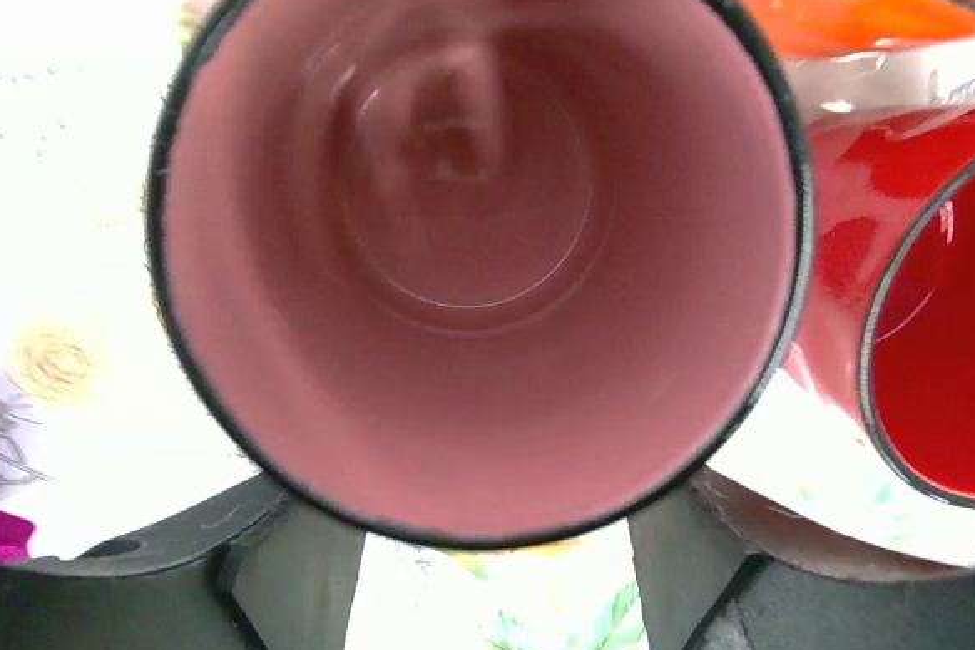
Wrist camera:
Q1. What's the lateral misalignment of the red mug located at (915, 340) relative to the jaws in cm?
A1. Probably 13.2 cm to the right.

Q2. How much reach is still needed along the approach axis to get level with the red mug located at (915, 340) in cm?
A2. 5.3 cm or so.

